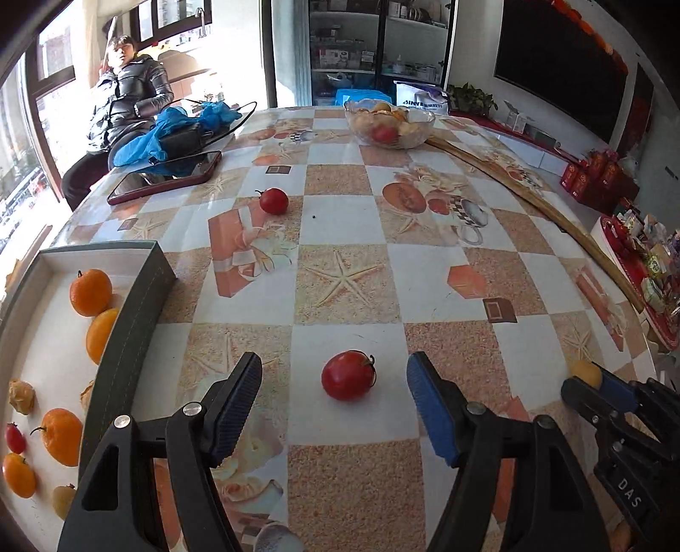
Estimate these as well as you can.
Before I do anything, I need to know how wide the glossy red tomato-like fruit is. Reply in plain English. Best guess: 0.025 m.
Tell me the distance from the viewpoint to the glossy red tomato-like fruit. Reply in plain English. Maybe 0.110 m.
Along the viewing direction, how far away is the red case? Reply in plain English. About 0.248 m from the camera.
